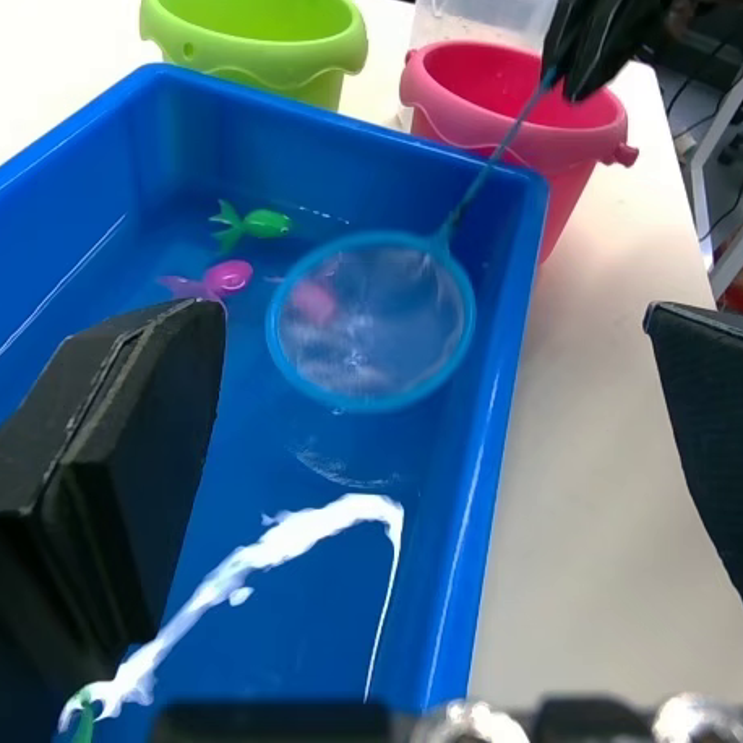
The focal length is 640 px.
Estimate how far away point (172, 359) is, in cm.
7.2
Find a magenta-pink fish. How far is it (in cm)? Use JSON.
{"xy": [229, 276], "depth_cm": 26.6}
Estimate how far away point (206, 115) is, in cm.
27.8
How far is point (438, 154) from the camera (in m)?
0.255
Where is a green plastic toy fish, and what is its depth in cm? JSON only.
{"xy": [261, 223], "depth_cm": 29.2}
